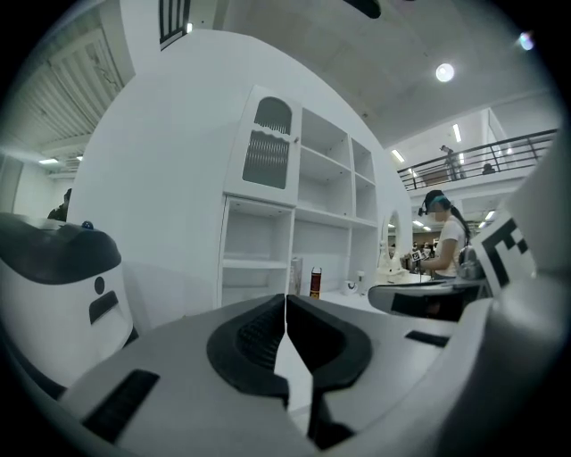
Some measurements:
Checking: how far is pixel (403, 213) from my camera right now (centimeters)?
about 174.0 cm
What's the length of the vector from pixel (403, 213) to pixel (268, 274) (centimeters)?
about 227.1 cm
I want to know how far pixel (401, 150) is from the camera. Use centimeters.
about 383.9 cm
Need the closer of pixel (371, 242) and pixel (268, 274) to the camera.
pixel (268, 274)
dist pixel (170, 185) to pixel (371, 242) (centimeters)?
about 135.9 cm
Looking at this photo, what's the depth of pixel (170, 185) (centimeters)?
about 58.5 cm
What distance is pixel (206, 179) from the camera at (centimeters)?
about 66.8 cm
